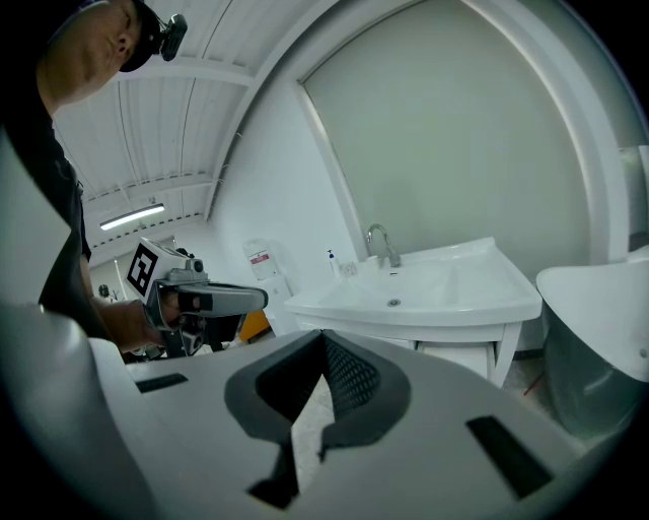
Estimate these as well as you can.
i need the depth for the spot at pixel x=221, y=206
I need it in feet.
=> roughly 8.6 ft
At what distance from the camera does the spot at pixel x=194, y=184 appear? I need it in feet.
=> roughly 6.6 ft
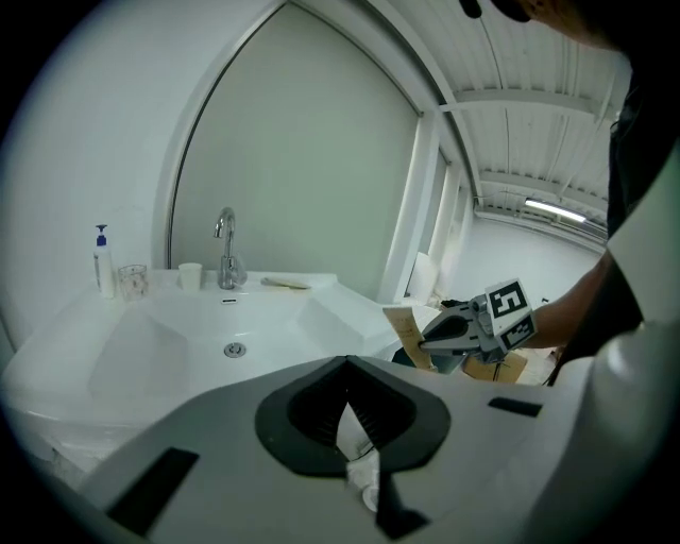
i need the depth for the spot at pixel x=363, y=129
I need it in feet.
=> roughly 2.8 ft
At what distance from the camera does the spot at pixel x=430, y=342 appear? I need it in feet.
=> roughly 0.8 ft
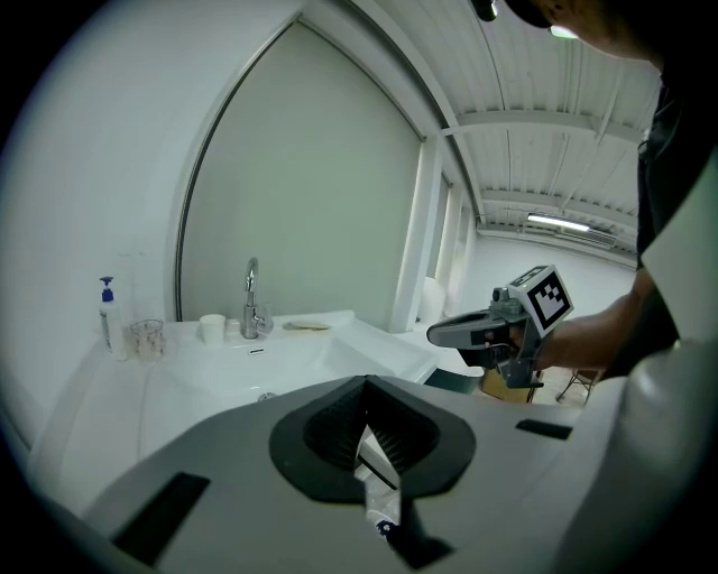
i need the depth for the spot at pixel x=502, y=349
I need it in feet.
=> roughly 0.6 ft
At what distance from the camera does the spot at pixel x=220, y=313 appear? I need it in feet.
=> roughly 1.9 ft
